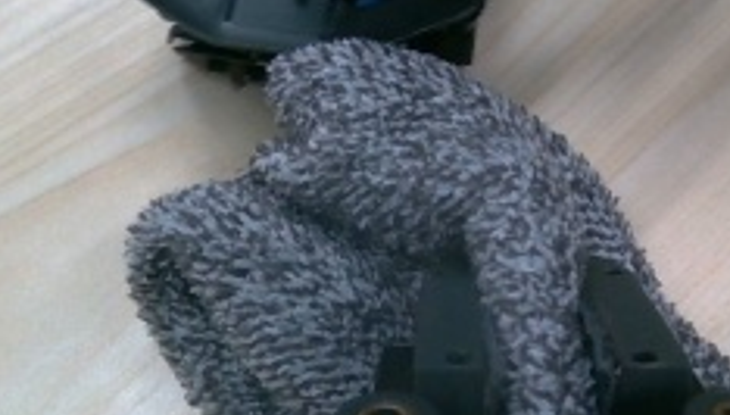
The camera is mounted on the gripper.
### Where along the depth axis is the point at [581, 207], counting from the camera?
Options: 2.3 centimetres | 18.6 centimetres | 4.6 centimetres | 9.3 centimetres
9.3 centimetres

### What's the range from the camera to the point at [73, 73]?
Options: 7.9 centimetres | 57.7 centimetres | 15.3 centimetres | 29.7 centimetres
15.3 centimetres

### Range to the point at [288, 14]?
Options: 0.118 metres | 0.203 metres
0.118 metres

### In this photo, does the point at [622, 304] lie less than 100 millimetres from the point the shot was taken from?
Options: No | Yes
Yes

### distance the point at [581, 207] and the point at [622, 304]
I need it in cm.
1.9 centimetres

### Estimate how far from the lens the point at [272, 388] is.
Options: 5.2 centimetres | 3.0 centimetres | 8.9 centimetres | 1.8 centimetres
8.9 centimetres

